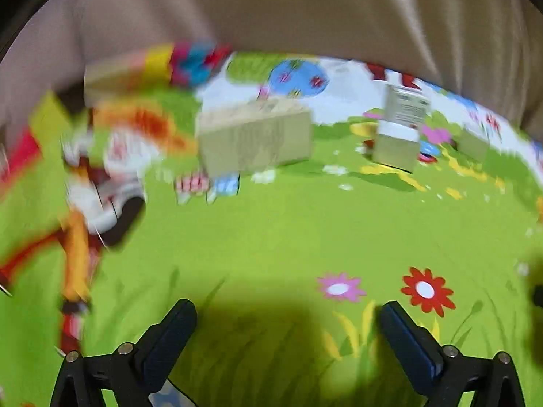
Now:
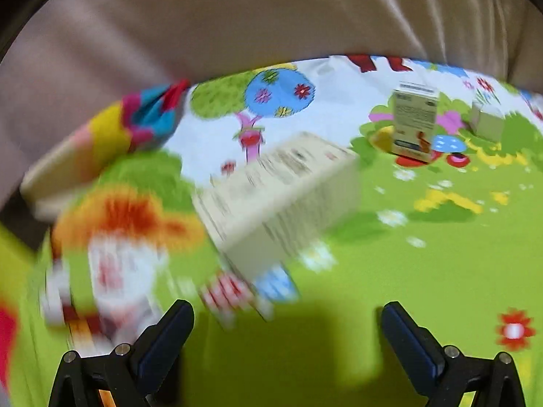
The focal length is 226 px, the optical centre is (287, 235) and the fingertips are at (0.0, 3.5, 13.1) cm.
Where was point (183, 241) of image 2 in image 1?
[179, 150]
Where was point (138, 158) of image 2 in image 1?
[172, 93]
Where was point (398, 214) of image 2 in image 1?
[342, 169]
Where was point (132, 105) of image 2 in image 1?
[181, 52]
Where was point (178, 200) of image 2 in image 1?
[188, 127]
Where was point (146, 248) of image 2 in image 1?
[153, 146]
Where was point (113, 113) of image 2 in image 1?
[165, 52]
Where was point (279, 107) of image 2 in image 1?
[293, 89]
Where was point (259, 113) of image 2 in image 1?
[276, 90]
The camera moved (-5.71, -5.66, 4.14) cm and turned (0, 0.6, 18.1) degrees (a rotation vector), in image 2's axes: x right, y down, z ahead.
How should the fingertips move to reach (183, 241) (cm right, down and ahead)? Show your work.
Same point in image 1: (179, 150)
Lens distortion: too large to triangulate
Depth by eye ≈ 17.2 cm
Right of the camera ≈ -8.5 cm
Down from the camera ≈ 0.5 cm
From the fingertips = (right, down, depth) − fingertips = (-8.5, 0.5, 17.2) − (0.0, 3.5, 13.1) = (-8.5, -3.0, 4.1) cm
Would the fingertips close on that exact spot? no
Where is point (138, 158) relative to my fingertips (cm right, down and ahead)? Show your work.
Same point in image 1: (172, 93)
Lens distortion: too large to triangulate
Depth by eye ≈ 19.8 cm
Right of the camera ≈ -16.3 cm
Down from the camera ≈ -8.5 cm
From the fingertips = (right, down, depth) − fingertips = (-16.3, -8.5, 19.8) − (0.0, 3.5, 13.1) = (-16.3, -12.0, 6.7) cm
Would the fingertips close on that exact spot? no
